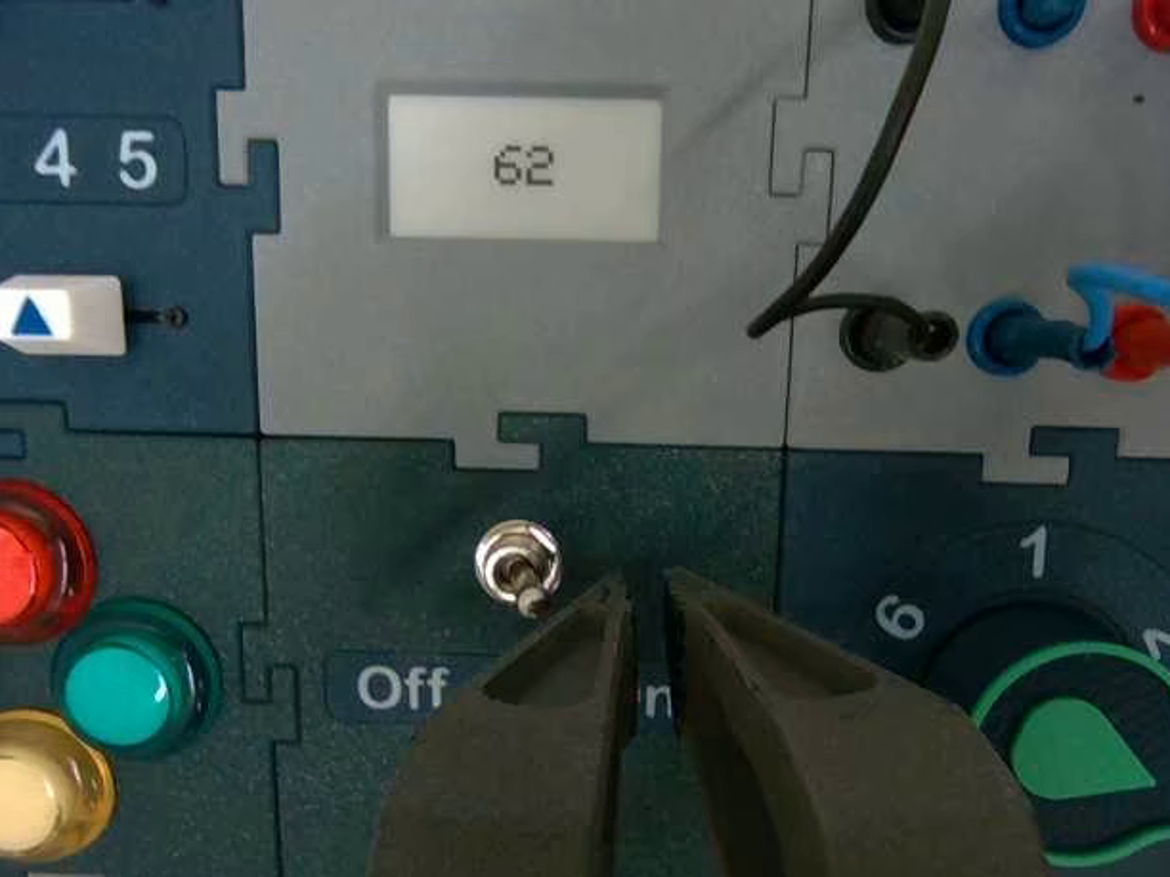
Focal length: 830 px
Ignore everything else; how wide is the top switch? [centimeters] 1.7
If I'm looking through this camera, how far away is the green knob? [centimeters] 14.1
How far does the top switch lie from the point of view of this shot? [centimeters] 15.9
